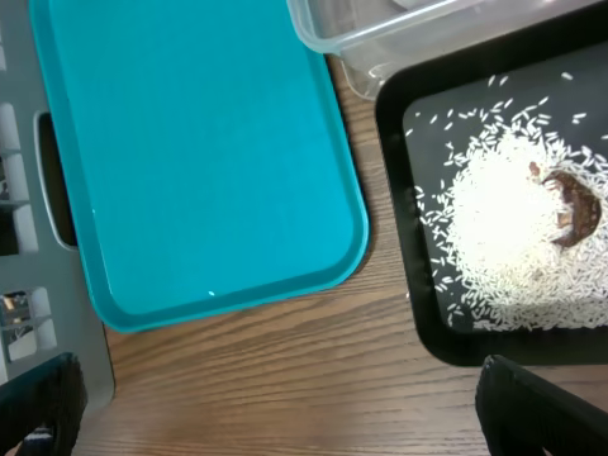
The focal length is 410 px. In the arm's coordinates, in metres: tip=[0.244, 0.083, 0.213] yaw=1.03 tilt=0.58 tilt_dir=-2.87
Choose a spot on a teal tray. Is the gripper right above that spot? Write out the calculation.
Teal tray: at (222, 223)
Going straight down, the gripper lands at: (409, 266)
Error right in the image ~ -0.164 m
Error up in the image ~ 0.024 m
Image right, in the arm's axes = (cos(yaw), sin(yaw)) = (cos(1.03), sin(1.03)) = (0.515, 0.857)
Image up, in the arm's axes = (-sin(yaw), cos(yaw)) = (-0.857, 0.515)
Move = error right * image right + error up * image up = -0.164 * (0.515, 0.857) + 0.024 * (-0.857, 0.515) = (-0.105, -0.128) m
Target = tip + move = (0.244, 0.083) + (-0.105, -0.128) = (0.139, -0.045) m
Length of the move = sqrt((-0.105)**2 + (-0.128)**2) = 0.166 m
Lined up (within 0.02 m)? 0.166 >= 0.02, so no
